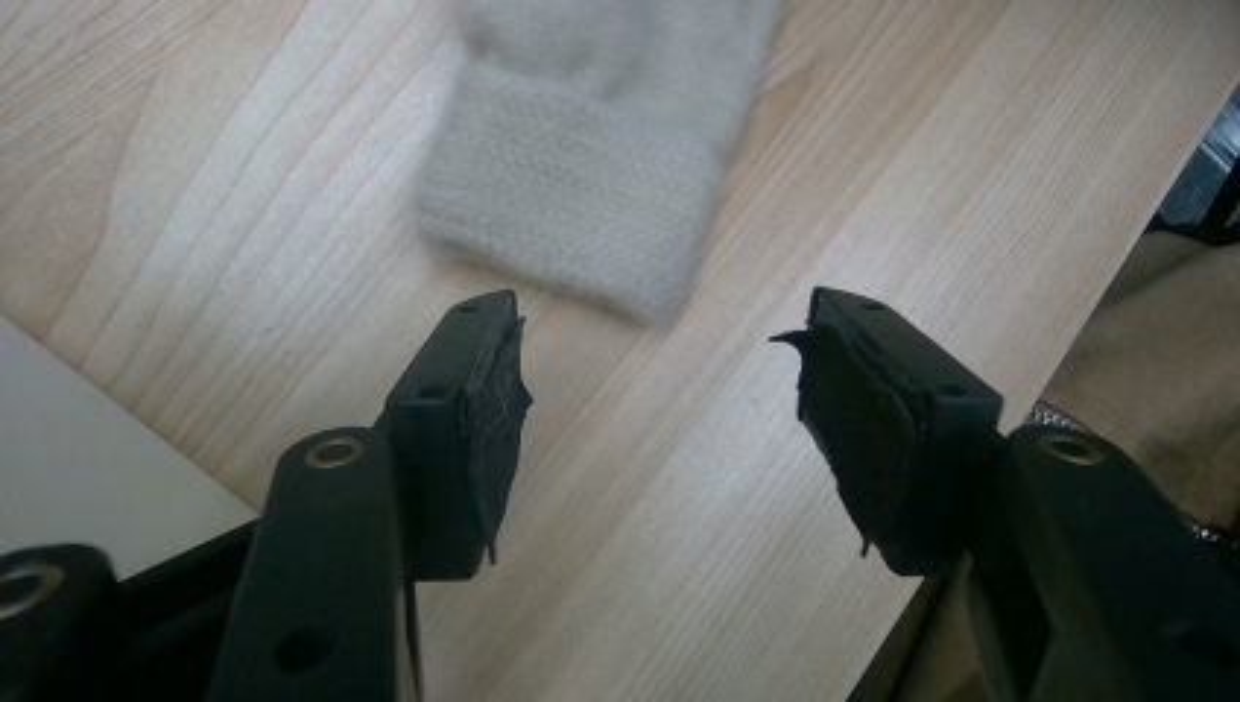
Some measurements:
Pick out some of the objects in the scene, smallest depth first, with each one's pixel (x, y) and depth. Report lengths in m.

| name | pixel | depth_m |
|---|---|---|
| white board | [74, 466] | 0.153 |
| beige knit glove | [583, 147] | 0.170 |

